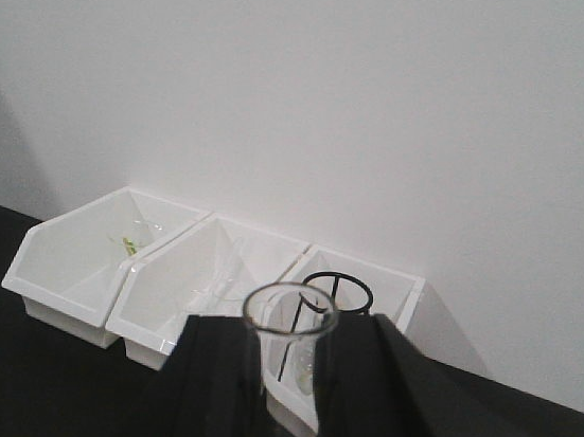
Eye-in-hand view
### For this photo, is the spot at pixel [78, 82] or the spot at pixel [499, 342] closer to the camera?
The spot at pixel [499, 342].

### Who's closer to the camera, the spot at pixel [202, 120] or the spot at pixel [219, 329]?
The spot at pixel [219, 329].

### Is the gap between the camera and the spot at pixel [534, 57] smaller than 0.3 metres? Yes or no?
No.

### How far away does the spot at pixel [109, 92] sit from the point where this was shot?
0.773 metres.

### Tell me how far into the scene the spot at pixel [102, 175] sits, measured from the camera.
0.837 metres.

